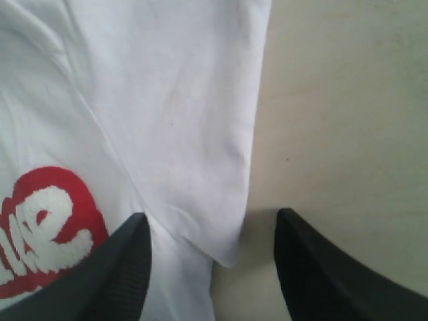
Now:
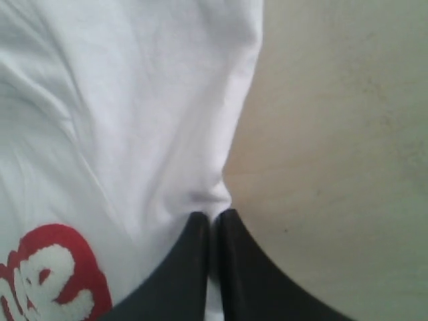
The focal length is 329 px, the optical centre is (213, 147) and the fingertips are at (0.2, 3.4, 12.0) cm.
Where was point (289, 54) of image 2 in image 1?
out of view
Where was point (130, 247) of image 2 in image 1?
[128, 183]
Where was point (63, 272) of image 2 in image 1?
[61, 213]
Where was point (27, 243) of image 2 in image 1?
[22, 185]
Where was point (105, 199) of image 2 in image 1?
[104, 136]
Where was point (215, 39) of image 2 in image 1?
out of view
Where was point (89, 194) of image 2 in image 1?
[87, 133]
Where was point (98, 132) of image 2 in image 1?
[95, 64]
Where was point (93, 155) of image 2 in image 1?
[90, 90]
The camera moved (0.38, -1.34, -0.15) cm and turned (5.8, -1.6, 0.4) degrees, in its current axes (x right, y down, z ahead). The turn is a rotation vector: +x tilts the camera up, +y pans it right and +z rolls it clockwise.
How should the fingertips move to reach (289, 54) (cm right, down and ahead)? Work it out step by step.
In image 1: out of view, so can't triangulate
Depth ≈ 10.5 cm
Right of the camera = (x − centre x) × depth ÷ focal length = (289 − 213) × 10.5 ÷ 329 = 2.4 cm
Down from the camera = (y − centre y) × depth ÷ focal length = (54 − 147) × 10.5 ÷ 329 = -3.0 cm
Offset = (right, down, depth) − fingertips = (2.4, -3.0, 10.5) − (0.2, 3.4, 12.0) = (2.2, -6.4, -1.5) cm
Between the fingers? no
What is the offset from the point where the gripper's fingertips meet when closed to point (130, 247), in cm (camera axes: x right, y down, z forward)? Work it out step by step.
In image 1: (128, 183)
Lens distortion: small
Without the rotation = (128, 183) rotated by (-5.8, 1.6, -0.4) degrees = (137, 217)
Shift in y = 217 − 247 = -30 px
Pixels from centre = 217 − 147 = 70 px
Depth = (focal length × move down − pixels from centre × move ahead) ÷ shift = (329 × (-1.34) − 70 × (-0.15)) ÷ (-30) = (-440.86 − (-10.5)) ÷ (-30) = -430.36 ÷ (-30) = 14.3 cm
Right of the camera = (x − centre x) × depth ÷ focal length = (130 − 213) × 14.3 ÷ 329 = -3.6 cm
Down from the camera = (y − centre y) × depth ÷ focal length = (247 − 147) × 14.3 ÷ 329 = 4.3 cm
Offset = (right, down, depth) − fingertips = (-3.6, 4.3, 14.3) − (0.2, 3.4, 12.0) = (-3.8, 0.9, 2.3) cm
Between the fingers? no
